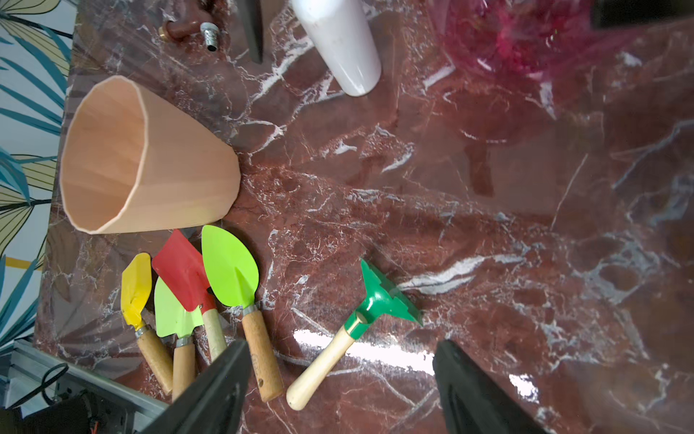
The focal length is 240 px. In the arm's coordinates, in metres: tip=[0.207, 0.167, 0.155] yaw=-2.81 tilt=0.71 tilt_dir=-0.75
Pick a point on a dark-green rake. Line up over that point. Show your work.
Dark-green rake: at (379, 301)
Spot straight below the gripper: (397, 298)
Offset right in the image ≈ -0.016 m
Offset up in the image ≈ -0.004 m
Image right, in the arm's axes = (cos(yaw), sin(yaw)) = (cos(-2.81), sin(-2.81)) = (-0.946, -0.326)
Image up, in the arm's axes = (-sin(yaw), cos(yaw)) = (0.326, -0.946)
Move = offset right * image right + offset up * image up = -0.016 * (-0.946, -0.326) + (-0.004) * (0.326, -0.946) = (0.014, 0.009) m
Target = tip + move = (0.207, 0.167) + (0.014, 0.009) = (0.221, 0.176) m
Length of the move = sqrt(0.014^2 + 0.009^2) = 0.017 m
Lined up before the move (within 0.02 m)? 0.017 < 0.02, so yes
